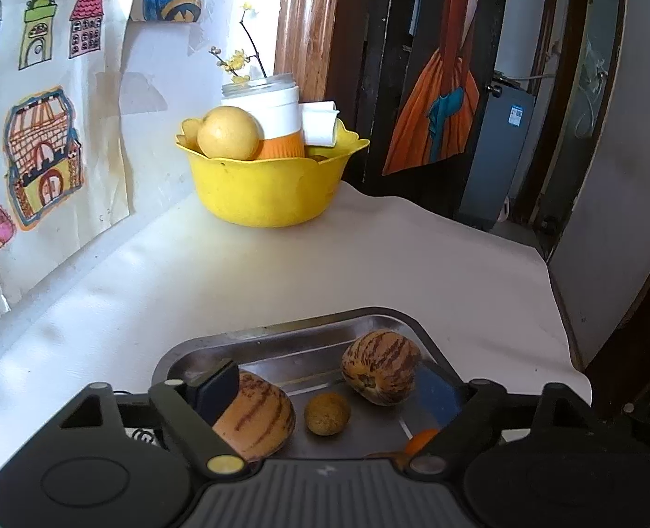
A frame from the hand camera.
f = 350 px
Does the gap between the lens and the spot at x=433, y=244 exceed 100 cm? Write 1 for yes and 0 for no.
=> 0
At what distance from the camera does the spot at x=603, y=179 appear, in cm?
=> Somewhere near 100.9 cm.
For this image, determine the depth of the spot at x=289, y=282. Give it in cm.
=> The spot at x=289, y=282 sits about 31.5 cm away.
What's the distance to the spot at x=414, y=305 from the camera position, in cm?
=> Looks like 30.9 cm.
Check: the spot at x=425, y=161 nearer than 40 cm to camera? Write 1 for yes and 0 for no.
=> 0
